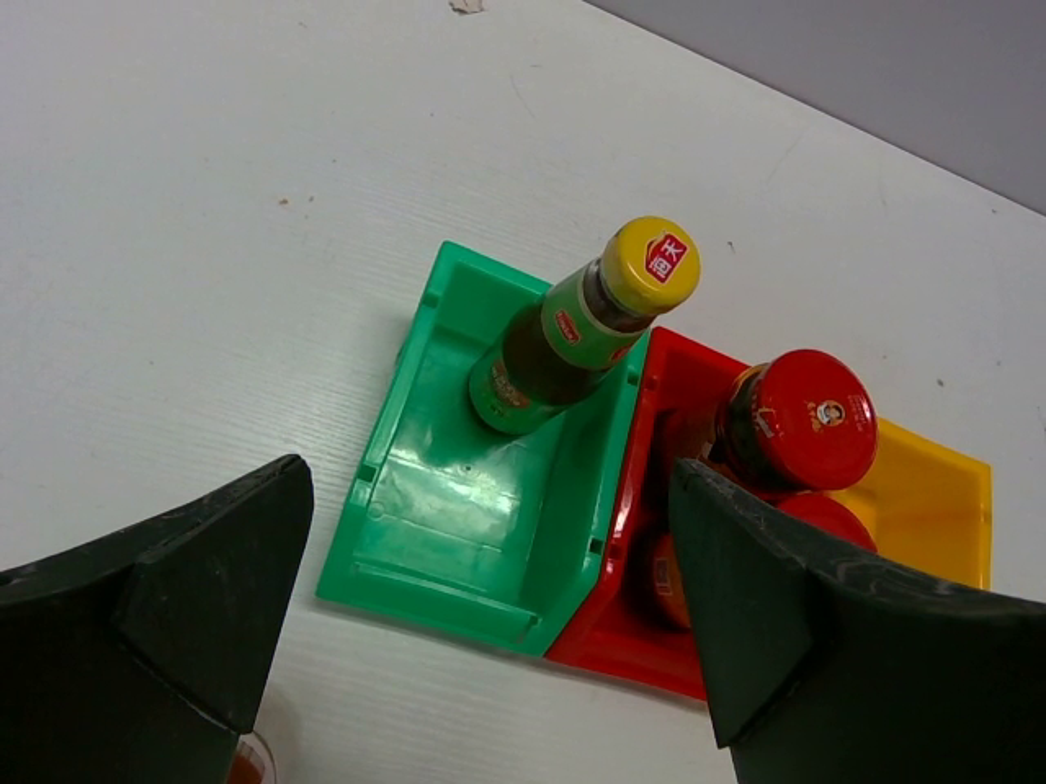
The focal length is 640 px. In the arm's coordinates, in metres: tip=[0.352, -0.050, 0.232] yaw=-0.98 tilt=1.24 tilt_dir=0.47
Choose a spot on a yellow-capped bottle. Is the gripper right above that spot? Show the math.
Yellow-capped bottle: at (564, 342)
Going straight down, the gripper lands at: (372, 553)
Gap right in the image ≈ 0.054 m
Gap up in the image ≈ 0.073 m
Image right, in the arm's axes = (cos(yaw), sin(yaw)) = (cos(-0.98), sin(-0.98)) = (0.557, -0.830)
Image up, in the arm's axes = (-sin(yaw), cos(yaw)) = (0.830, 0.557)
Move = gap right * image right + gap up * image up = 0.054 * (0.557, -0.830) + 0.073 * (0.830, 0.557) = (0.091, -0.004) m
Target = tip + move = (0.352, -0.050) + (0.091, -0.004) = (0.443, -0.054) m
Length of the move = sqrt(0.091^2 + (-0.004)^2) = 0.091 m
Lined up (within 0.02 m)? 0.091 >= 0.02, so no
